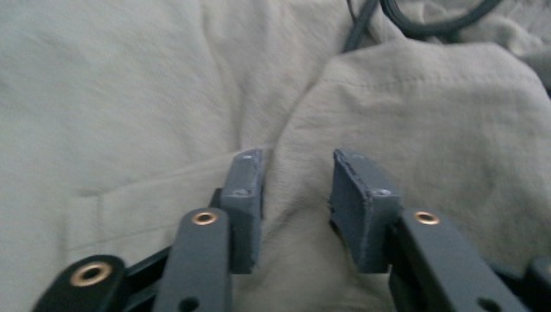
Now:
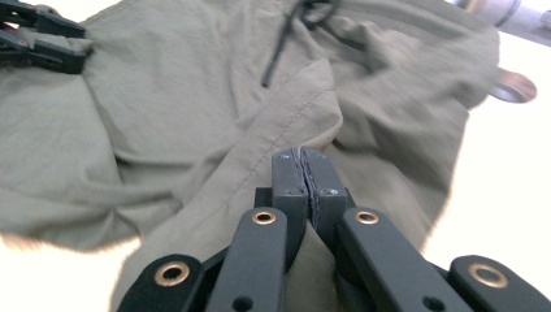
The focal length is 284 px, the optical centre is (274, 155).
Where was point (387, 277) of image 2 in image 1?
on the gripper
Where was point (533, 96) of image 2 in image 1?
out of view
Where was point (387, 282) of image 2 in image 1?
on the gripper
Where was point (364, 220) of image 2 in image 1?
on the gripper
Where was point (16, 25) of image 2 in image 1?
out of view
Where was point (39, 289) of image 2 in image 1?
out of view
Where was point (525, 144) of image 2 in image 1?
out of view
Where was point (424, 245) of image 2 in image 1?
out of view
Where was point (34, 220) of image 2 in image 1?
out of view
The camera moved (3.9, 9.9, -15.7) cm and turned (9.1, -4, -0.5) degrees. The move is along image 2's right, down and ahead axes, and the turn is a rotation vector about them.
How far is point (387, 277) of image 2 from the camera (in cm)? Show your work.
In image 1: it moves with the camera, so can't triangulate
Depth by eye ≈ 5.2 cm
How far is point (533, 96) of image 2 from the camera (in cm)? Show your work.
In image 1: out of view, so can't triangulate
Depth by eye ≈ 25.6 cm
